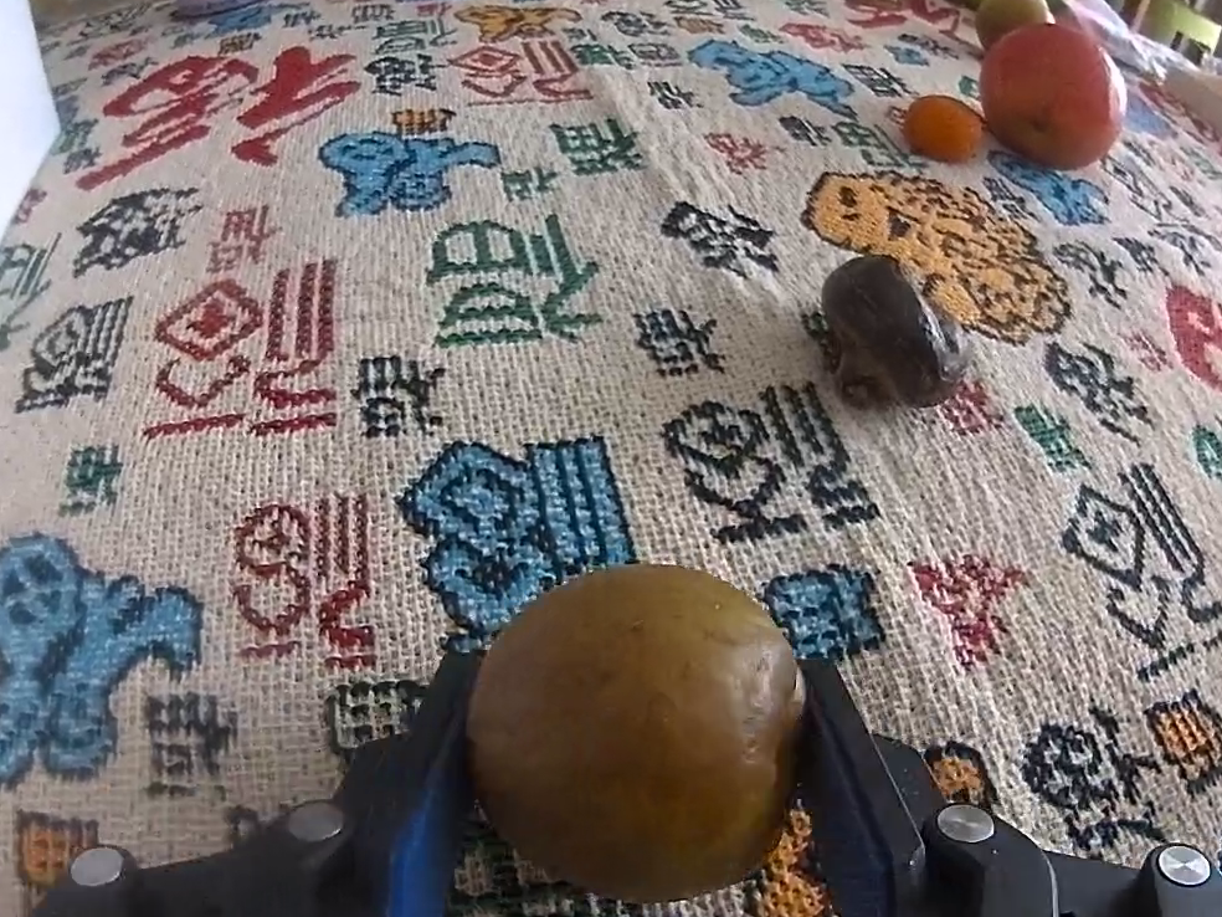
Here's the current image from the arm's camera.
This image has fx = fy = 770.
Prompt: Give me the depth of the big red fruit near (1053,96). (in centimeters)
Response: 24.9 centimetres

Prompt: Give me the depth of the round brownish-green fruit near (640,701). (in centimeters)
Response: 8.9 centimetres

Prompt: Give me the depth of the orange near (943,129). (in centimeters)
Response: 25.9 centimetres

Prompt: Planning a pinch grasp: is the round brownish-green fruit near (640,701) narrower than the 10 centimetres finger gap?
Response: yes

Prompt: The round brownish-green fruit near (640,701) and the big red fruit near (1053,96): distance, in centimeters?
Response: 29.6 centimetres

